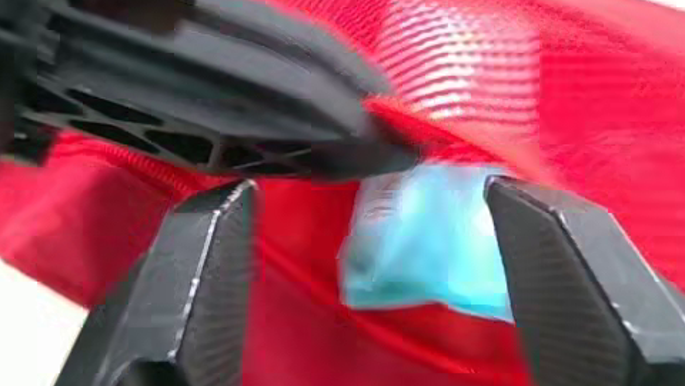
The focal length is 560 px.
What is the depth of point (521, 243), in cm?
8.6
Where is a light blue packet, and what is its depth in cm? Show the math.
Location: (425, 248)
Endpoints: (425, 303), (430, 163)
Apparent size = sqrt((430 - 425)^2 + (303 - 163)^2) = 140 px
Actual size ≈ 3.3 cm
Distance from the camera = focal length * actual size / apparent size = 560 * 3.3 / 140 = 13.2 cm
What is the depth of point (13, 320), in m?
0.16
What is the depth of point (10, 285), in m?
0.16
